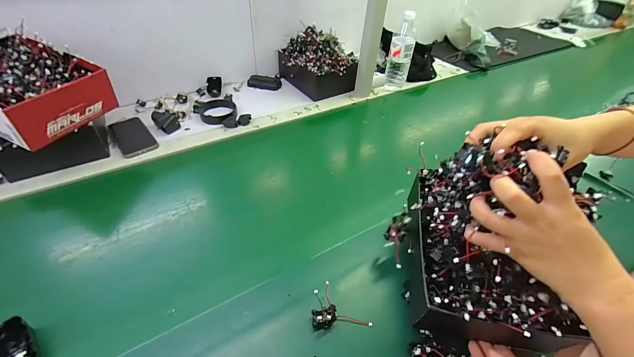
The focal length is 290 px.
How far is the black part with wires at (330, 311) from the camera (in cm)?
42.3
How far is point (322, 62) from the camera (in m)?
0.842
